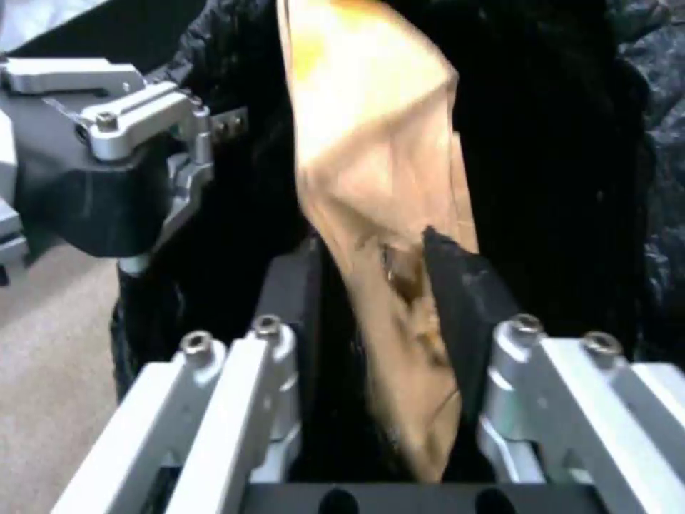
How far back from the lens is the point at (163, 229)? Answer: Approx. 0.141 meters
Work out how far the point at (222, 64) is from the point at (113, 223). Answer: Approx. 0.082 meters
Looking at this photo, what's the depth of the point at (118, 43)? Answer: Approx. 0.496 meters
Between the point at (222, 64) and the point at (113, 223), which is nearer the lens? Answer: The point at (113, 223)
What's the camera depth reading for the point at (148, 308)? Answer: Approx. 0.160 meters
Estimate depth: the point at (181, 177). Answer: Approx. 0.152 meters
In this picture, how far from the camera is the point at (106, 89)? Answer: Approx. 0.148 meters
